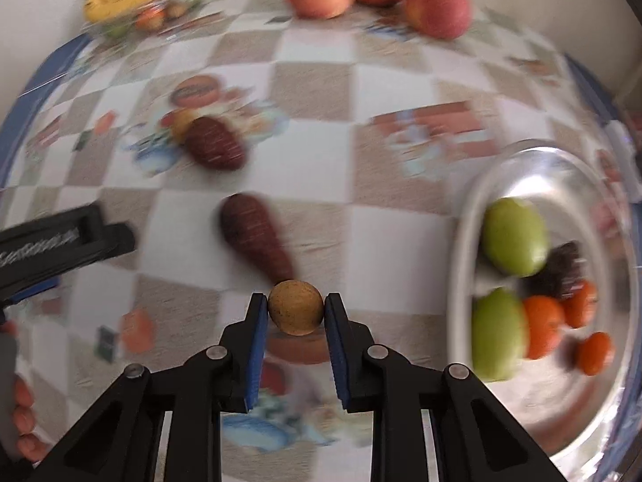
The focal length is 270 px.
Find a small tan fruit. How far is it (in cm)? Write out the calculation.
Position in the image: (295, 306)
Edge pixels: (295, 280), (295, 335)
Span in pixels = 335 - 280 = 55 px
Physical span: about 2.5 cm
Distance = focal length * physical span / span in pixels = 270 * 2.5 / 55 = 12.3 cm
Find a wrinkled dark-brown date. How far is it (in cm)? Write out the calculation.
Position in the image: (248, 230)
Edge pixels: (234, 250), (276, 230)
Span in pixels = sqrt((276 - 234)^2 + (250 - 230)^2) = 47 px
Physical span: about 2.4 cm
Distance = focal length * physical span / span in pixels = 270 * 2.4 / 47 = 13.8 cm
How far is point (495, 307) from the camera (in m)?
0.106
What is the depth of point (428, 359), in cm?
12.5
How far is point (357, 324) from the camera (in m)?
0.094
